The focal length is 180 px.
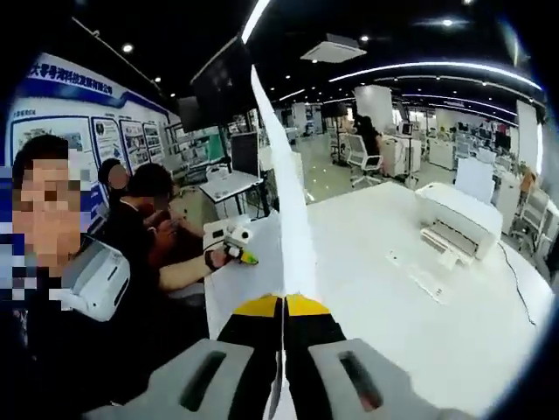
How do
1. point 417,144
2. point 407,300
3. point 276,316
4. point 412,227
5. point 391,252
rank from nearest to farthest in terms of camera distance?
1. point 276,316
2. point 407,300
3. point 391,252
4. point 412,227
5. point 417,144

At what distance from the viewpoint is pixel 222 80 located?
683 millimetres

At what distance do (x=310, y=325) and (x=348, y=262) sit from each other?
19.94 inches

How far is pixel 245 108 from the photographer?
0.734m

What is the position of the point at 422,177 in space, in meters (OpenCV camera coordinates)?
(3.032, -0.753, 3.011)

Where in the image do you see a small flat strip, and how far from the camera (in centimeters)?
(419,276), 40.8 centimeters

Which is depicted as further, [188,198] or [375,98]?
[375,98]

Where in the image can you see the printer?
[463, 214]

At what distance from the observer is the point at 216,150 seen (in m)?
1.523

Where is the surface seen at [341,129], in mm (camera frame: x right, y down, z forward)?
(1565, -2124, 4215)

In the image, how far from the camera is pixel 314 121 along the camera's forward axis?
481.1cm

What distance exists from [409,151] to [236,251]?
378.0 cm

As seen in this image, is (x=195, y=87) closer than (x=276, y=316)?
No

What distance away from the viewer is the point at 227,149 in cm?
159.4

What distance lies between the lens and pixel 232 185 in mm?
894

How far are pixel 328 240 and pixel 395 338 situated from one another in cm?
41.7

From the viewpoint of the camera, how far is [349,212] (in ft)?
2.625

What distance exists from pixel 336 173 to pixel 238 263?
372.8 cm

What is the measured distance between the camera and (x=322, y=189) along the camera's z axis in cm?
322.7
